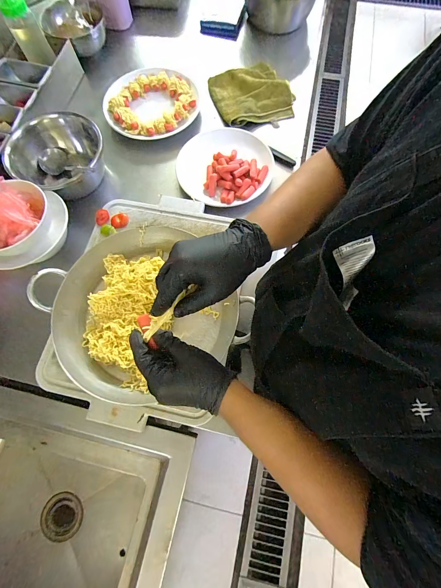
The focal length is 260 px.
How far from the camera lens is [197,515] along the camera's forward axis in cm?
114.7

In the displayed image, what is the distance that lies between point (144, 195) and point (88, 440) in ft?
1.829

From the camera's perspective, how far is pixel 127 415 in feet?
1.559

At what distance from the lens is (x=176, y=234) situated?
1.736 feet

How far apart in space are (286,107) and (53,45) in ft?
2.288

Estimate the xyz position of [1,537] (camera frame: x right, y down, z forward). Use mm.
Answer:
(-566, 631, 677)

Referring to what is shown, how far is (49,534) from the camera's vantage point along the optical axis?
69.5 centimetres

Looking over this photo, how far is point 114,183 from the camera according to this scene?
0.681m

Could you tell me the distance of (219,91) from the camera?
73.3cm

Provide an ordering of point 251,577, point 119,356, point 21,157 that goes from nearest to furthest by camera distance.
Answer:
point 119,356 < point 21,157 < point 251,577

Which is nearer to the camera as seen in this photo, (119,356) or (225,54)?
(119,356)

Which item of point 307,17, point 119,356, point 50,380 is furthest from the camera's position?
point 307,17

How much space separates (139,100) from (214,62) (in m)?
0.380

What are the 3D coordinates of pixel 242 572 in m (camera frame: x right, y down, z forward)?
(0.092, 1.195, 1.121)

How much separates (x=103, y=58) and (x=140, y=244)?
0.758 m

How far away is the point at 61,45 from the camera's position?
0.759m

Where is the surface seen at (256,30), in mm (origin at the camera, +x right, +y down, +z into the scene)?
(114, -834, 826)

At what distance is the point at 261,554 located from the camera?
44.94 inches

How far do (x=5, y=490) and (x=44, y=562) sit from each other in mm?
208

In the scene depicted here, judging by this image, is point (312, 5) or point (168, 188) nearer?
point (168, 188)

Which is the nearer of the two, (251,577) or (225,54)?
(225,54)

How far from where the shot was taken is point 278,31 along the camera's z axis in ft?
2.644

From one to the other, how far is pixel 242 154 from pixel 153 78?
0.365 metres
